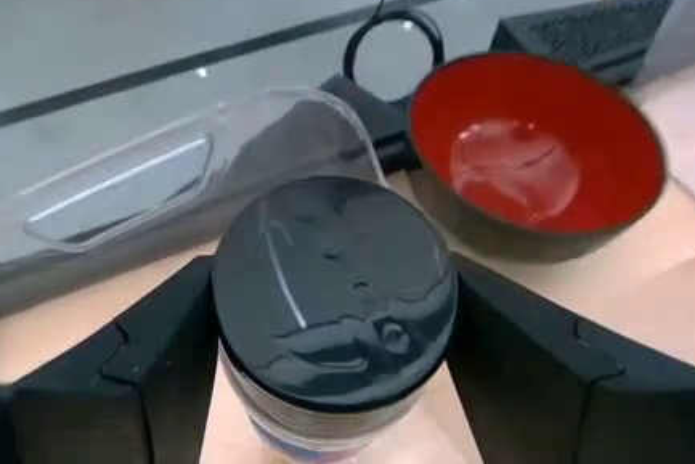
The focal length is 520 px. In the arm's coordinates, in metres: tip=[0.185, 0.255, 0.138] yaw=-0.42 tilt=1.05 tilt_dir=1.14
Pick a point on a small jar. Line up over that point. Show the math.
Small jar: at (334, 286)
Spot straight below the gripper: (321, 271)
Error right in the picture ≈ 0.000 m
Error up in the picture ≈ -0.015 m
Picture right, in the arm's axes = (cos(yaw), sin(yaw)) = (cos(-0.42), sin(-0.42)) = (0.913, -0.408)
Picture up, in the arm's axes = (-sin(yaw), cos(yaw)) = (0.408, 0.913)
Move = error right × picture right + error up × picture up = 0.000 × (0.913, -0.408) + (-0.015) × (0.408, 0.913) = (-0.006, -0.014) m
New position = tip + move = (0.185, 0.255) + (-0.006, -0.014) = (0.179, 0.241) m
Length of the move = √((-0.006)² + (-0.014)²) = 0.015 m
Lined up before the move (within 0.02 m)? 0.015 < 0.02, so yes
